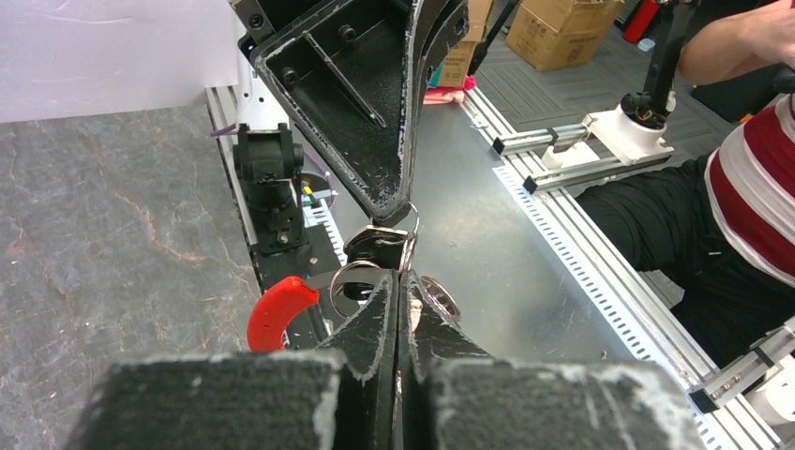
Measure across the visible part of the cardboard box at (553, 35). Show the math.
Physical span ≈ 69.1 cm
Edges: (507, 35), (604, 35)
Span in the image = 604 - 507 = 97 px
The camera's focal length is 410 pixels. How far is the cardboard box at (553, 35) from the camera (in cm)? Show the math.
Distance = focal length * physical span / span in the image = 410 * 69.1 / 97 = 292.1 cm
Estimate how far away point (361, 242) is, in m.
0.15
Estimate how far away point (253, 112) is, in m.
0.50
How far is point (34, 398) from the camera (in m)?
0.41
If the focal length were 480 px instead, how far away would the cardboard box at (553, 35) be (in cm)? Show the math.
Distance = focal length * physical span / span in the image = 480 * 69.1 / 97 = 341.9 cm
